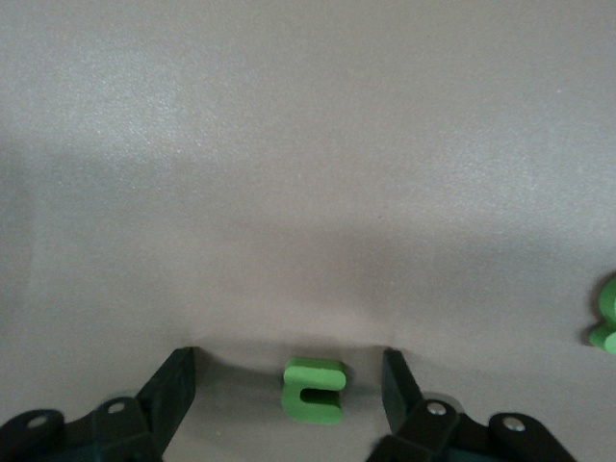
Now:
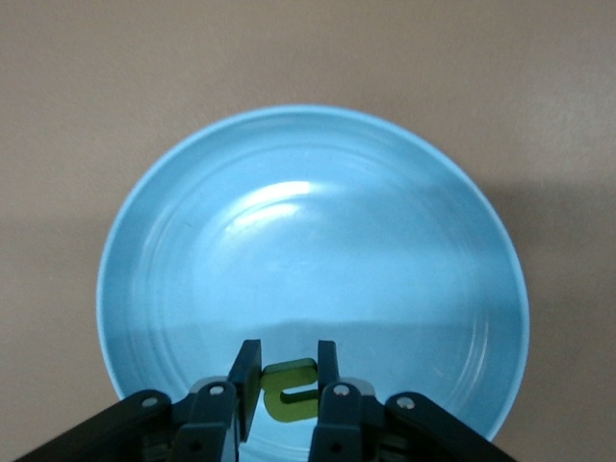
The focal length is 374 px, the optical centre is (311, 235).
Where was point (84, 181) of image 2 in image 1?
out of view
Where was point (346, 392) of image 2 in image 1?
on the gripper
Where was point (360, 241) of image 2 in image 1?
out of view
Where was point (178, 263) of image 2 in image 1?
out of view
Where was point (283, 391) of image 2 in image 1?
moved
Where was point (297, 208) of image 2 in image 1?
out of view
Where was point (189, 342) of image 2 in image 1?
out of view
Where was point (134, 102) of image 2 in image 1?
out of view
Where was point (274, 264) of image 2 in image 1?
out of view
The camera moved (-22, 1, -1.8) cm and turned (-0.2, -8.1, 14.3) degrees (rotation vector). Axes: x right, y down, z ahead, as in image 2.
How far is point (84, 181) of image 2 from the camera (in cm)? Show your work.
In image 1: out of view, so can't triangulate
Depth by eye ≈ 20.1 cm
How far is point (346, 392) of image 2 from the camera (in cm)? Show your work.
In image 1: it moves with the camera, so can't triangulate
Depth by eye ≈ 11.7 cm
